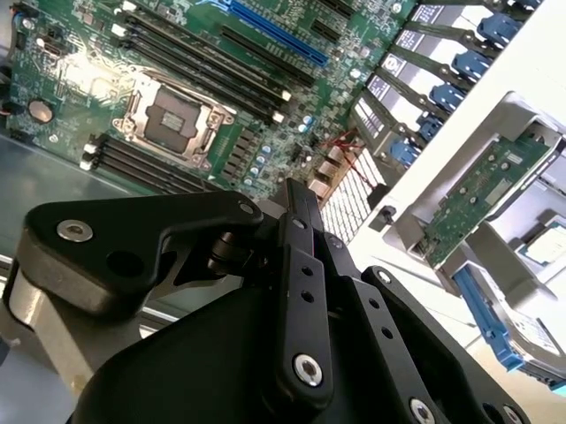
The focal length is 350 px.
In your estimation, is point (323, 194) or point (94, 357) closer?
point (94, 357)

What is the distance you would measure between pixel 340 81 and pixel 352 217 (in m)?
0.139

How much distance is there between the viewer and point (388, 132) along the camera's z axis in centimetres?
23.2

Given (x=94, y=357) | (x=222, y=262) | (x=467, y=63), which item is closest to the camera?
(x=94, y=357)

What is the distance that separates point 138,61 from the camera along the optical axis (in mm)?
308

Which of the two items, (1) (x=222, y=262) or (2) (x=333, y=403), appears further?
(1) (x=222, y=262)

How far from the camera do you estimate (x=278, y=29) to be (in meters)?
0.294

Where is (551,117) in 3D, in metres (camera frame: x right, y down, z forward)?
(0.270, -0.095, 0.347)

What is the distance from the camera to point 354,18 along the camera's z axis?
0.952ft

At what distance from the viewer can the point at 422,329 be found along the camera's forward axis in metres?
0.097

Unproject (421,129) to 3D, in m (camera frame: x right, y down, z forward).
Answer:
(0.089, -0.053, 0.224)

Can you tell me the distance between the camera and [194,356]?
0.063m

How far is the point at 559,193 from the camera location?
390 millimetres

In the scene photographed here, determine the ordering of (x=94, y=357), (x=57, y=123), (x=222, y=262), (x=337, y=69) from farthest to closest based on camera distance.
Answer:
(x=57, y=123), (x=337, y=69), (x=222, y=262), (x=94, y=357)

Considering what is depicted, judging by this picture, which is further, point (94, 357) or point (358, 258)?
point (358, 258)

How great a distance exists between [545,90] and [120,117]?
1.355ft

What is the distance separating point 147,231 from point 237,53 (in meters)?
0.265

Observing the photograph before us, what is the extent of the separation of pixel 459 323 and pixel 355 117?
0.382 metres

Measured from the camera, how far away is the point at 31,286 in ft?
0.219

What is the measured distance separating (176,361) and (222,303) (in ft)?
0.065

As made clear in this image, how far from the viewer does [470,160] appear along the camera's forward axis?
1.208 feet

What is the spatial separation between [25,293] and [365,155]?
10.77 inches

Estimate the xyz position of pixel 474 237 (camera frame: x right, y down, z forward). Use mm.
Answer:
(211, 28, 381)
